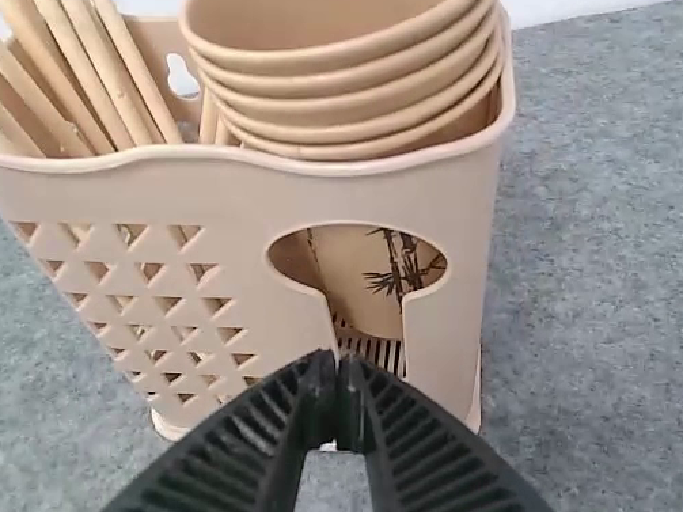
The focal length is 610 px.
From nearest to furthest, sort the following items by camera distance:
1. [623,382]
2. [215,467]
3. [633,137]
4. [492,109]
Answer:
1. [215,467]
2. [492,109]
3. [623,382]
4. [633,137]

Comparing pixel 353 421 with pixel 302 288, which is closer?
pixel 353 421

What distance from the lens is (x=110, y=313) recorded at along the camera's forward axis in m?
0.193

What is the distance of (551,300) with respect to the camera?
0.896 ft

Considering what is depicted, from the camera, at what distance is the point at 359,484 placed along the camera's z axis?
0.236 m

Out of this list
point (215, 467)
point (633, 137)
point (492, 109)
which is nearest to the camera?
point (215, 467)

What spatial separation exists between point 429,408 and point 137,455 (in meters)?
0.192

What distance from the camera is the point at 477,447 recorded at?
98 mm

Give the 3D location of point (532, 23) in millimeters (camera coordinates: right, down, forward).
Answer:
(132, -161, 423)

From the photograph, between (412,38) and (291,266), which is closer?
(412,38)

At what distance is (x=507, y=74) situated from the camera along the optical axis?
0.456 ft

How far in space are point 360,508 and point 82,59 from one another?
0.582ft

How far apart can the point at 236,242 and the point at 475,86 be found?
0.229 ft

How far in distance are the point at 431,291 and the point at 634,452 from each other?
0.397ft

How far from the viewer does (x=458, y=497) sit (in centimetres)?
8.9

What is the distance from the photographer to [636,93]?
1.154ft

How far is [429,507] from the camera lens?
0.088m

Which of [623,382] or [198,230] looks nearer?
[198,230]

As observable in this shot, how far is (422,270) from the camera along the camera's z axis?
168mm

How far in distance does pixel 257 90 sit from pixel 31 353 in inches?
9.58

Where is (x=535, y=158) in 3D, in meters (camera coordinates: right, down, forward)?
(0.106, -0.053, 0.333)

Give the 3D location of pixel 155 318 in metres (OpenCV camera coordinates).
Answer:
(-0.057, 0.019, 0.194)
